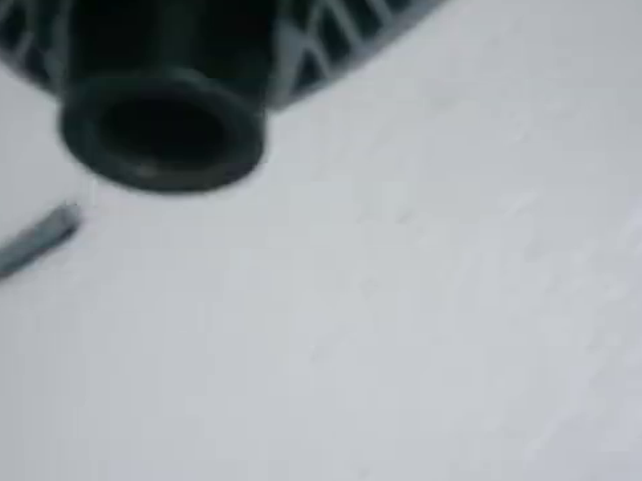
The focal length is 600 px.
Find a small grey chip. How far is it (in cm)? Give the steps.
Location: (49, 232)
Endpoints: (22, 231), (40, 258)
Apparent span = sqrt((40 - 22)**2 + (258 - 231)**2) = 32 px
Real span ~ 1.3 cm
Depth = focal length * real span / apparent span = 600 * 1.3 / 32 = 24.4 cm
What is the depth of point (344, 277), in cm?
28.6
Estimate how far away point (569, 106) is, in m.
0.298
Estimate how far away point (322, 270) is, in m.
0.284
